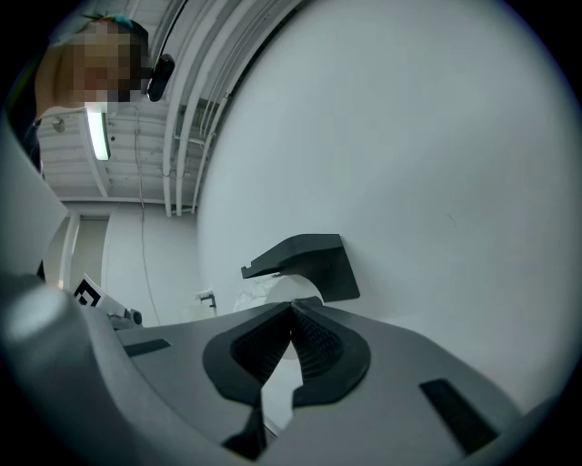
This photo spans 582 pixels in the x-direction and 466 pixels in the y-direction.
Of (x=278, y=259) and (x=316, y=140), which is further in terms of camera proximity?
(x=316, y=140)

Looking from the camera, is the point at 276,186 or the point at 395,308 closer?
the point at 395,308

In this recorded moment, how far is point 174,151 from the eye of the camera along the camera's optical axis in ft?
3.719

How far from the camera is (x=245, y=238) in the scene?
0.461m

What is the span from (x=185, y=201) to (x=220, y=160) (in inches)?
61.22

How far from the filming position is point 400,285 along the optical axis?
0.133 meters

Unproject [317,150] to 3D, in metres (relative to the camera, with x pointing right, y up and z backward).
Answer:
(0.047, 0.148, -0.226)

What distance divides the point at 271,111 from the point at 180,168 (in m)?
1.562

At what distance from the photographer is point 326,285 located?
208 mm

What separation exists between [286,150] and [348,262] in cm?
27.4

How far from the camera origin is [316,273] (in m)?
0.221

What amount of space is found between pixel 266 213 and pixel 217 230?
57.6cm

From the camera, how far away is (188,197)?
1853mm

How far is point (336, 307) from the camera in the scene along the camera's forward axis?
19.7 cm

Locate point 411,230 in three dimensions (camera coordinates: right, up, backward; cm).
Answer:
(13.5, 0.2, -12.6)

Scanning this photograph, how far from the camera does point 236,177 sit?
0.549 meters

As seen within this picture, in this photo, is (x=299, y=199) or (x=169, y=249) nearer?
(x=299, y=199)

